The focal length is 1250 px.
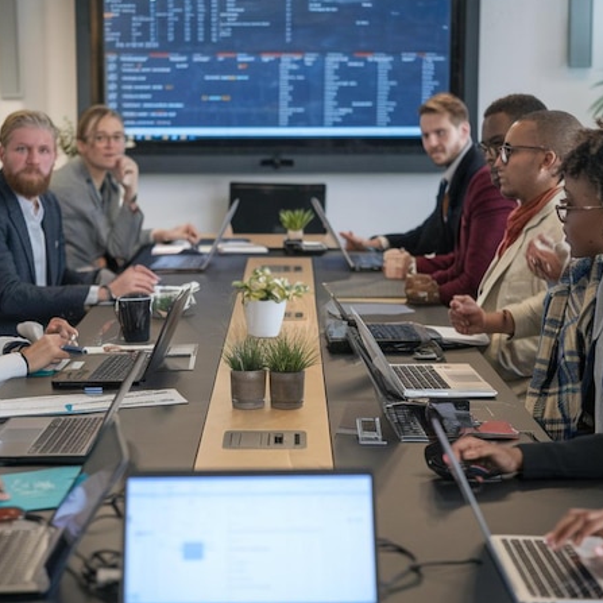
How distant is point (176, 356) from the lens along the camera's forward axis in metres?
3.19

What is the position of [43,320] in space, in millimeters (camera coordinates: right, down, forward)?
(-864, 63, 4160)

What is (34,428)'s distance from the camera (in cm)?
247

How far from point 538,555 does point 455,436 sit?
60cm

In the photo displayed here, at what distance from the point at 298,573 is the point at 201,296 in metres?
2.81

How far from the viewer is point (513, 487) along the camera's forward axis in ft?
7.00

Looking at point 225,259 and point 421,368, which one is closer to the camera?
point 421,368

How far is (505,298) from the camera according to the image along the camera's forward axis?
384 cm

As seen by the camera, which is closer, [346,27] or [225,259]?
[225,259]

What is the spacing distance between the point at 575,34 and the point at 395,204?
1.39 meters

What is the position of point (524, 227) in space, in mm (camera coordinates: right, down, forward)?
(681, -227, 3840)

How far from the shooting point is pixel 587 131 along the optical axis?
2798mm

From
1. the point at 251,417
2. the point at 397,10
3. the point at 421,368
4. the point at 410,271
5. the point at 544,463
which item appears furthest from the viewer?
the point at 397,10

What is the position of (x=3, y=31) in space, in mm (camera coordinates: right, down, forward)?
(-1704, -1543, 7095)

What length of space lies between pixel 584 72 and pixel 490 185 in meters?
2.93

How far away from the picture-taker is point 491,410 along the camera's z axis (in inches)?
105

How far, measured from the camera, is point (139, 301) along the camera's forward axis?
3.37m

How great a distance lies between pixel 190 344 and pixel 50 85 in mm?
4282

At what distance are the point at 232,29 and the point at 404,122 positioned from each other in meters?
1.12

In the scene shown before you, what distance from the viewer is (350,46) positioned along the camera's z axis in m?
7.15

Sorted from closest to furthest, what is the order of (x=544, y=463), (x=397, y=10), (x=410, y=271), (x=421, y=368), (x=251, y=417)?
(x=544, y=463)
(x=251, y=417)
(x=421, y=368)
(x=410, y=271)
(x=397, y=10)

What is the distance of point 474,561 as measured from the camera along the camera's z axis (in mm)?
1790
